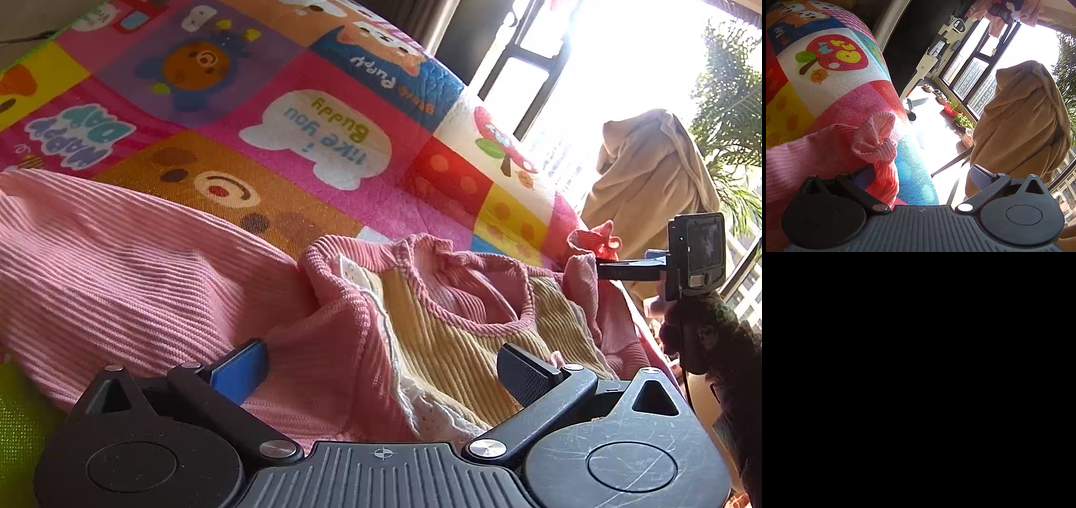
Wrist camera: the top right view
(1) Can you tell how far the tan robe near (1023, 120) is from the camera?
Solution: Looks like 0.44 m.
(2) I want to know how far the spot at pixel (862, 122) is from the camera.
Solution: It's roughly 0.15 m from the lens.
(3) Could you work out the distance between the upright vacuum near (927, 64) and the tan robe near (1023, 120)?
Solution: That's roughly 0.93 m.
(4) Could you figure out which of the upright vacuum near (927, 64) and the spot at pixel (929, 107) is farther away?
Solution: That would be the spot at pixel (929, 107).
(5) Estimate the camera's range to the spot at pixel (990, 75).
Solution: Approximately 2.11 m.
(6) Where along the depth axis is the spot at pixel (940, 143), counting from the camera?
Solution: It's 1.47 m away.
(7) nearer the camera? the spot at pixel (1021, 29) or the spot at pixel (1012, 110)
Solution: The spot at pixel (1012, 110).
